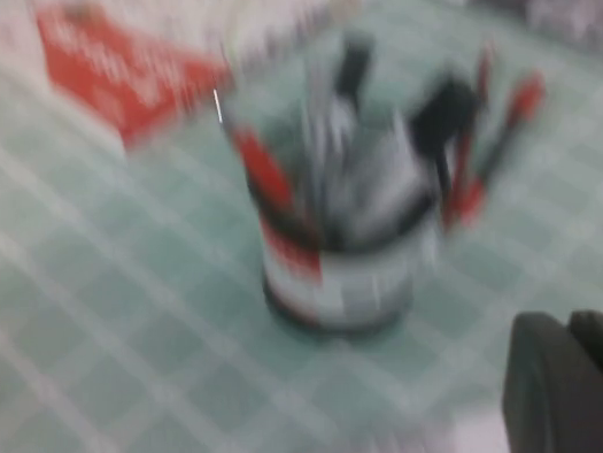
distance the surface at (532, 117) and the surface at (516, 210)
9.0 cm

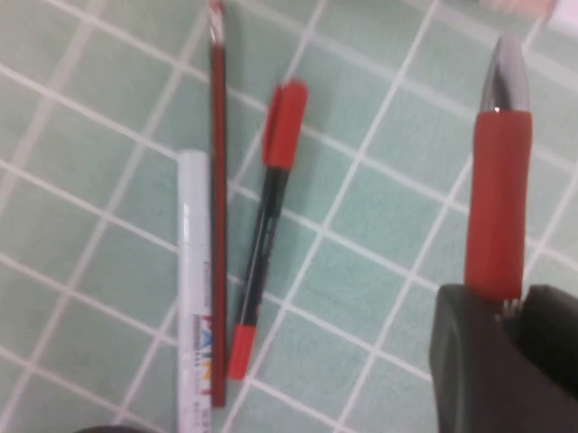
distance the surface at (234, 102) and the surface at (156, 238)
7.7 cm

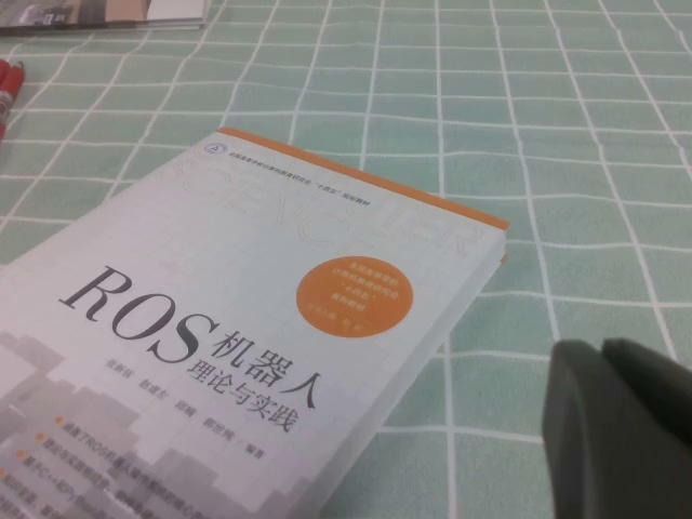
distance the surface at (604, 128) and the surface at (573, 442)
36.4 cm

